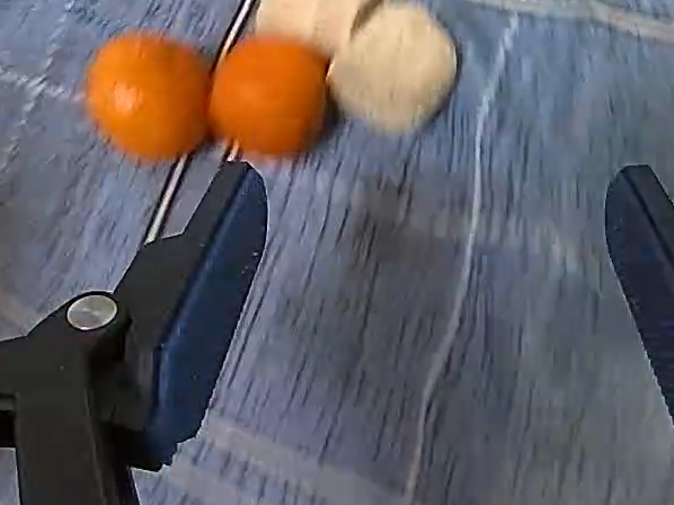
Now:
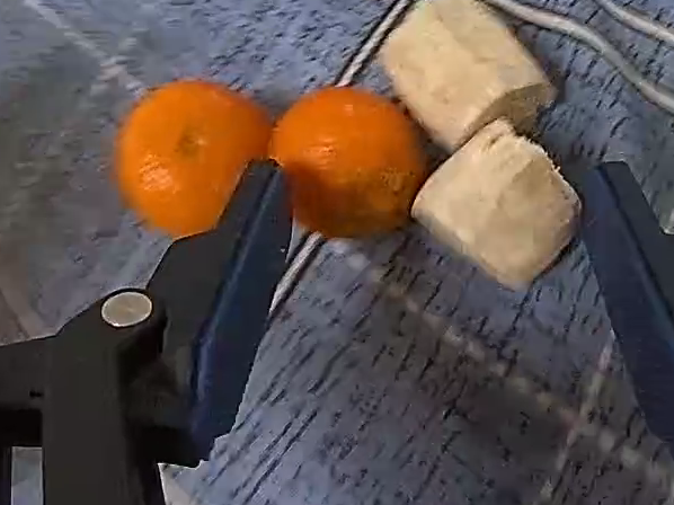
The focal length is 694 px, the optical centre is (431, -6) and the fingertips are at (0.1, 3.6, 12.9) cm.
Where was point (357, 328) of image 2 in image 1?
[280, 218]
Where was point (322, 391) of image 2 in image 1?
[265, 277]
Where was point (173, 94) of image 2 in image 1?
[115, 52]
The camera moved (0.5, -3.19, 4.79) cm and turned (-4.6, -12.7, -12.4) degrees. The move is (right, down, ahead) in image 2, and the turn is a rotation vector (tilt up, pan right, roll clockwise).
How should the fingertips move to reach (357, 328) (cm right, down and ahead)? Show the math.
Same point in image 1: (280, 218)
Lens distortion: too large to triangulate
Depth by eye ~ 13.1 cm
Right of the camera ~ -1.5 cm
Down from the camera ~ 6.9 cm
From the fingertips = (right, down, depth) - fingertips = (-1.5, 6.9, 13.1) - (0.1, 3.6, 12.9) = (-1.6, 3.3, 0.2) cm
Between the fingers? no
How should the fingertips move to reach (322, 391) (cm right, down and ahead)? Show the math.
Same point in image 1: (265, 277)
Lens distortion: too large to triangulate
Depth by eye ~ 12.4 cm
Right of the camera ~ -2.2 cm
Down from the camera ~ 8.1 cm
From the fingertips = (right, down, depth) - fingertips = (-2.2, 8.1, 12.4) - (0.1, 3.6, 12.9) = (-2.3, 4.5, -0.5) cm
Between the fingers? no
